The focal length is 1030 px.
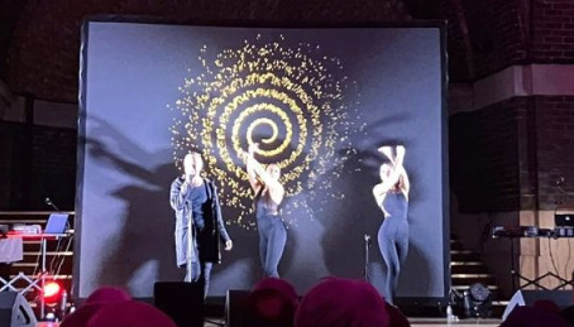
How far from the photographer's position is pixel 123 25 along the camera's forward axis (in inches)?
532

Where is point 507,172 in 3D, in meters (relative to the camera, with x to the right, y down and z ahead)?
(3.14, 0.12, 14.59)

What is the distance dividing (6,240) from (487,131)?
23.0 feet

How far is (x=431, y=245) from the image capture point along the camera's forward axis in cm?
1350

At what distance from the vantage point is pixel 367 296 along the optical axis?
242 centimetres

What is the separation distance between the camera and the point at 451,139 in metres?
16.1

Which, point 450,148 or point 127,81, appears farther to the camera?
point 450,148

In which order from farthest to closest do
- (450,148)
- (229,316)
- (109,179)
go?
(450,148) → (109,179) → (229,316)

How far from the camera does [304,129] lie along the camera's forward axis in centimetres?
1423

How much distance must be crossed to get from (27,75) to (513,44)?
26.3ft

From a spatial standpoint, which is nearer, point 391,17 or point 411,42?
point 411,42

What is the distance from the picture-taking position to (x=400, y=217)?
13.1 m

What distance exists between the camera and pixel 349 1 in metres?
17.4

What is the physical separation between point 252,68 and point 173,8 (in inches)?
163

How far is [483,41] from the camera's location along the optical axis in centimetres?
1521

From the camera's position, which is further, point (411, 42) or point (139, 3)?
point (139, 3)

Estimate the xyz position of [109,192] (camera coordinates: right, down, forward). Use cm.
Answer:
(-228, 37, 1321)

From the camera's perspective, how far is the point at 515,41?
47.0 feet

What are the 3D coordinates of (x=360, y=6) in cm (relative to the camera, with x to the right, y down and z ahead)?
(126, -267, 1732)

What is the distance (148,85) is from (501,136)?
16.8 feet

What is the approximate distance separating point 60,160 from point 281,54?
526cm

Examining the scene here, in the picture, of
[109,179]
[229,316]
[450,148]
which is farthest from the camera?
[450,148]

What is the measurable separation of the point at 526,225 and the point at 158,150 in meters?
5.12
